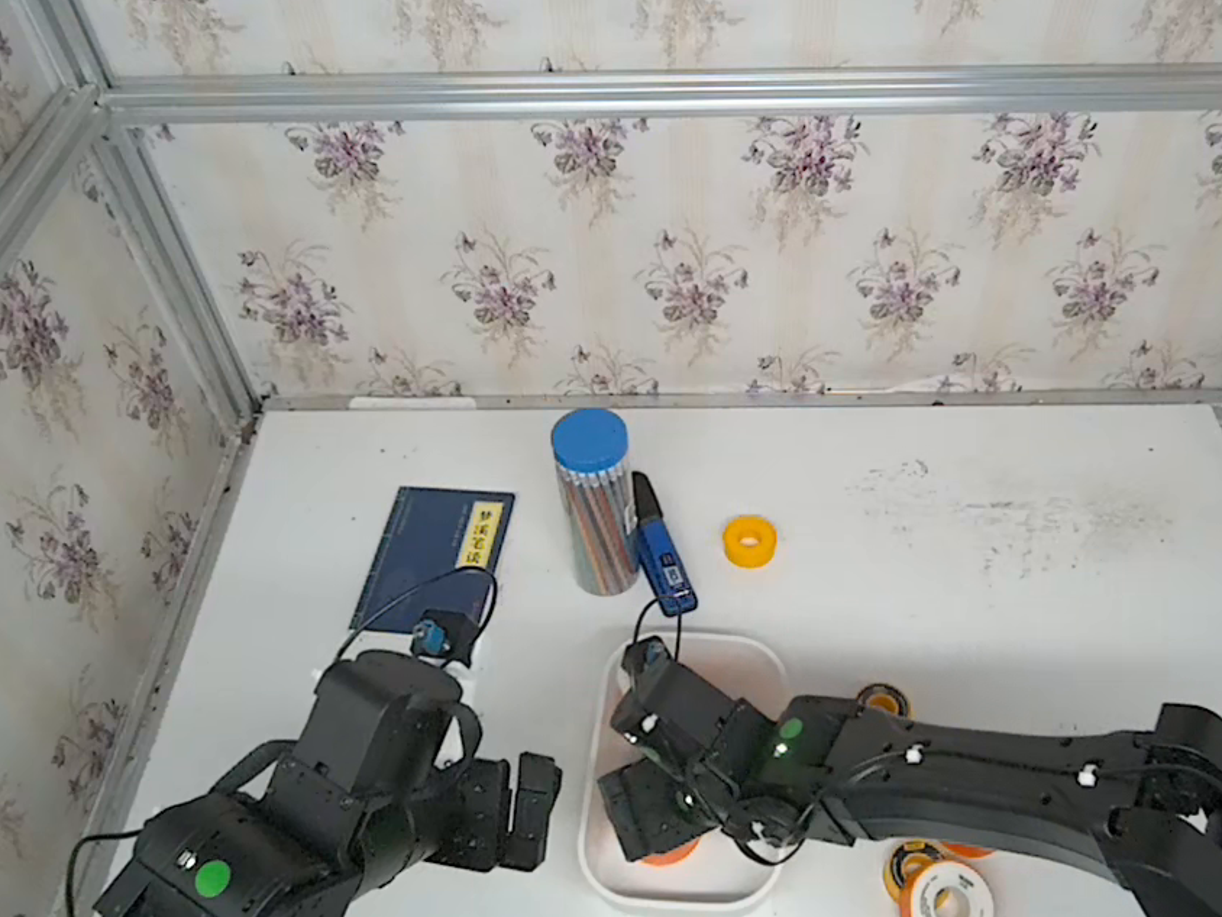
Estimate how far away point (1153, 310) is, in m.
1.198
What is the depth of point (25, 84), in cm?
89.1
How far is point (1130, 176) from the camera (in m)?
1.076
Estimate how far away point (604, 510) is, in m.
0.963
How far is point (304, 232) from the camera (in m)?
1.100
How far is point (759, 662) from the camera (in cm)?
94.7
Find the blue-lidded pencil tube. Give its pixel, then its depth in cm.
(592, 446), 93.5 cm
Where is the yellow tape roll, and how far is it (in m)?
(750, 542), 1.098 m
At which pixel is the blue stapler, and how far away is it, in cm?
(672, 588), 102.8 cm
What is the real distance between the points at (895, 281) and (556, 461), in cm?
46.8
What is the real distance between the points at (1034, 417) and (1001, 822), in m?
0.784
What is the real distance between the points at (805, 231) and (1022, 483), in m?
0.365
